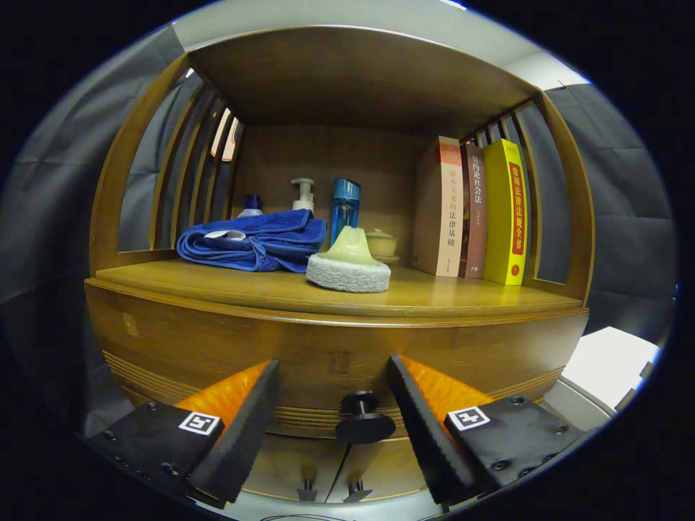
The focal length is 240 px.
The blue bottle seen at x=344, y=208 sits 46.2 cm from the camera.
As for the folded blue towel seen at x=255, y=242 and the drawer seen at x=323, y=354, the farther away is the folded blue towel.
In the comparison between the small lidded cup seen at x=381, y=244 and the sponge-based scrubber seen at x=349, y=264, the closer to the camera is the sponge-based scrubber.
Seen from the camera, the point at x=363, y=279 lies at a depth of 19.8 cm.
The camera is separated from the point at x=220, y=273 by 22.9 cm.
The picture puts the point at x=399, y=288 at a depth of 23.8 cm.
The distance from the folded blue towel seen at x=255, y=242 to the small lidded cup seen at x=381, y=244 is 25.8 cm.
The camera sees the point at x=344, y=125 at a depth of 51.0 cm.
